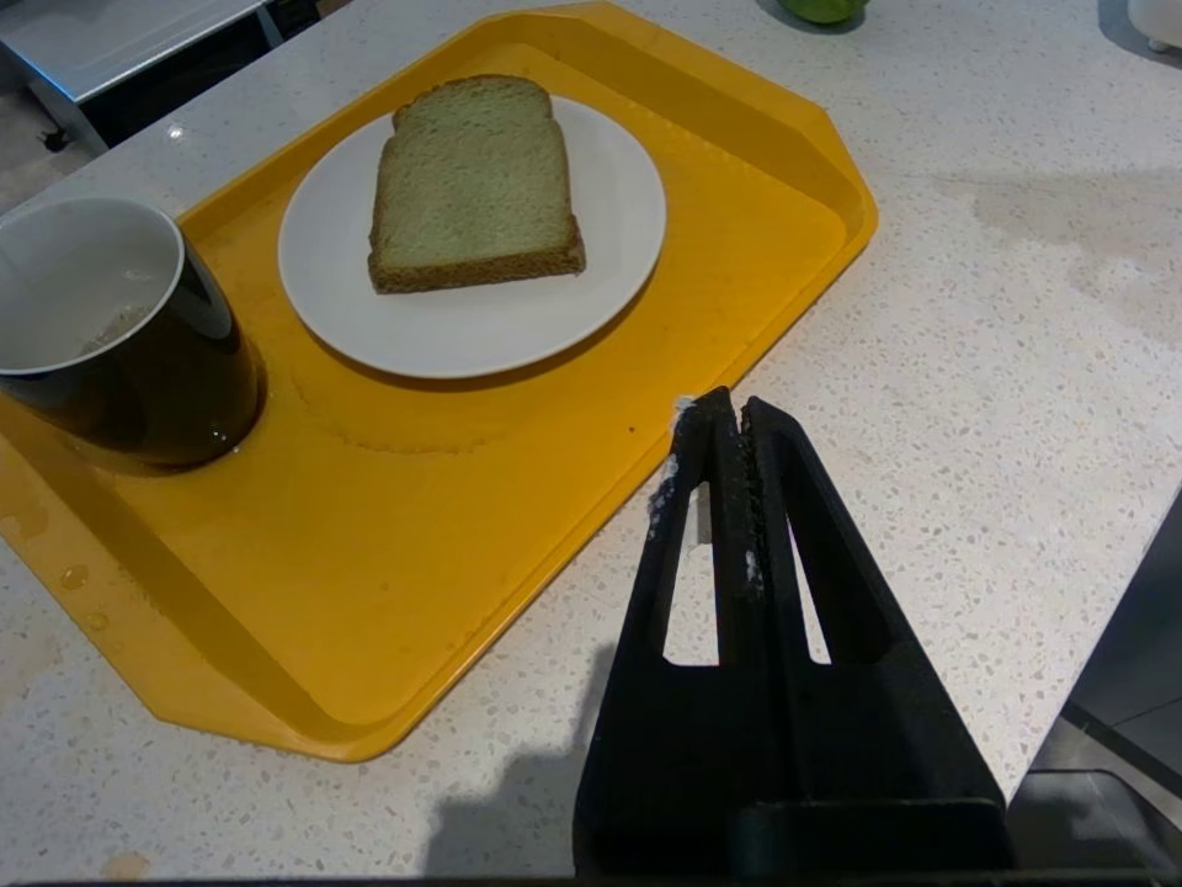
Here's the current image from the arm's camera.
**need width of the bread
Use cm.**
Measured across, the bread comes to 10.0 centimetres.

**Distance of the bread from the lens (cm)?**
The distance from the camera to the bread is 41.2 centimetres.

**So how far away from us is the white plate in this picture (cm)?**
From the lens, the white plate is about 39.9 centimetres away.

